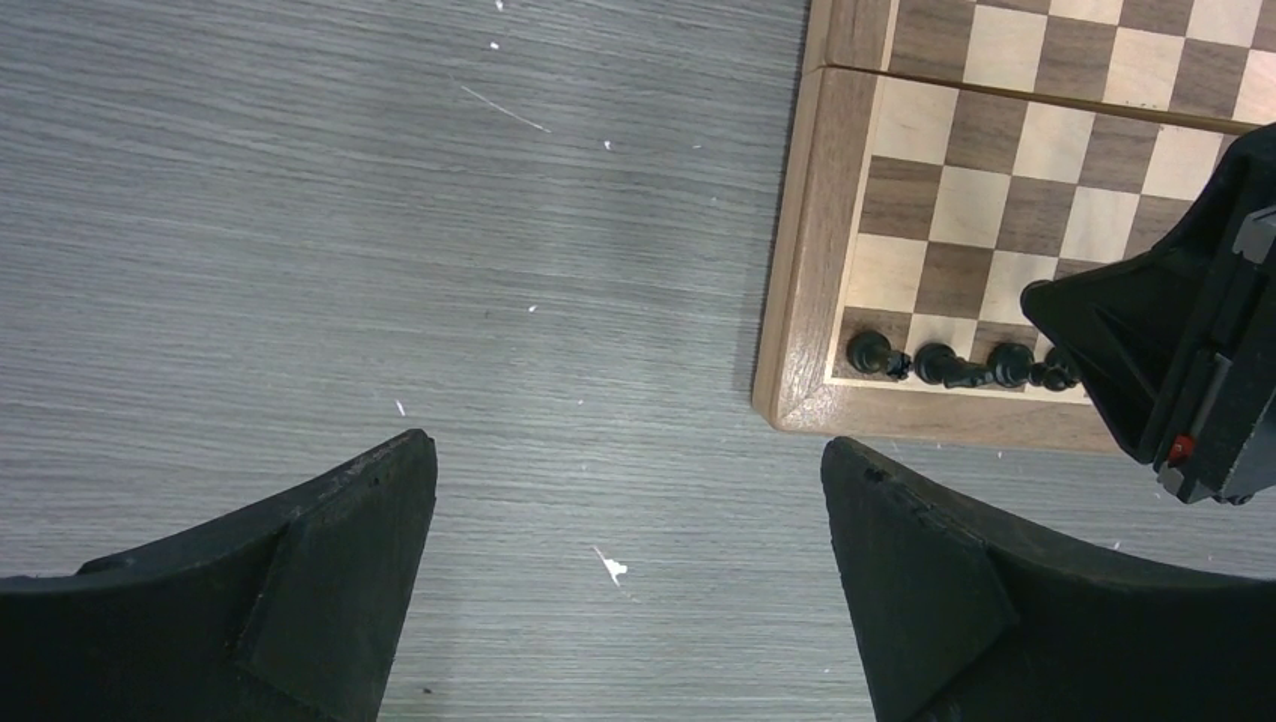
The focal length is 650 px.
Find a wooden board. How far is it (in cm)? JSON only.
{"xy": [968, 194], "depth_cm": 25.9}
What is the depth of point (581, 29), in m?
0.249
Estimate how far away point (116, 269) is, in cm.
24.5
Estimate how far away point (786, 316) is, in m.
0.264
